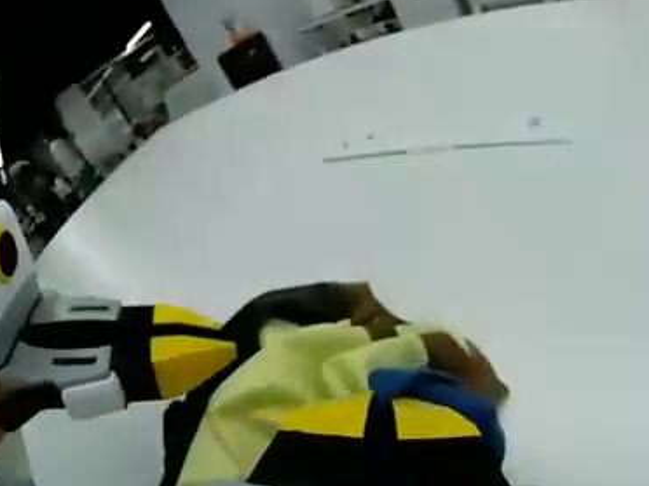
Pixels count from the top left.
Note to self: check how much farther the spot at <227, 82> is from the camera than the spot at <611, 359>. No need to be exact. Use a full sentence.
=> Relative to the spot at <611, 359>, the spot at <227, 82> is further back by 246 cm.
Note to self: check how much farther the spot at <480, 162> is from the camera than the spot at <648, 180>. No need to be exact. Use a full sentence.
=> Relative to the spot at <648, 180>, the spot at <480, 162> is further back by 11 cm.
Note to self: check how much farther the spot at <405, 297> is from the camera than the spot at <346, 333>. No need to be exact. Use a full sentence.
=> Relative to the spot at <346, 333>, the spot at <405, 297> is further back by 7 cm.
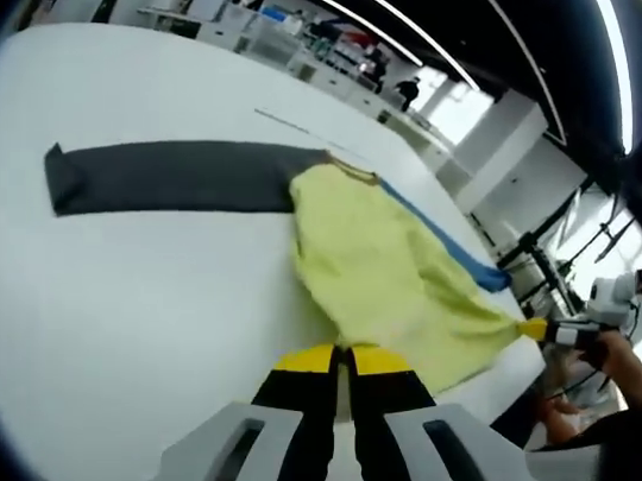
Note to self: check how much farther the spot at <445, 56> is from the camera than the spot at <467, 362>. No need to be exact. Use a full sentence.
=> Relative to the spot at <467, 362>, the spot at <445, 56> is further back by 350 cm.
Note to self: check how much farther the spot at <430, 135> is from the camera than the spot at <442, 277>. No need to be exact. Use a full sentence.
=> Relative to the spot at <442, 277>, the spot at <430, 135> is further back by 258 cm.
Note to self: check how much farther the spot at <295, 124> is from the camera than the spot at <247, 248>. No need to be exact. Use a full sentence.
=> Relative to the spot at <247, 248>, the spot at <295, 124> is further back by 28 cm.
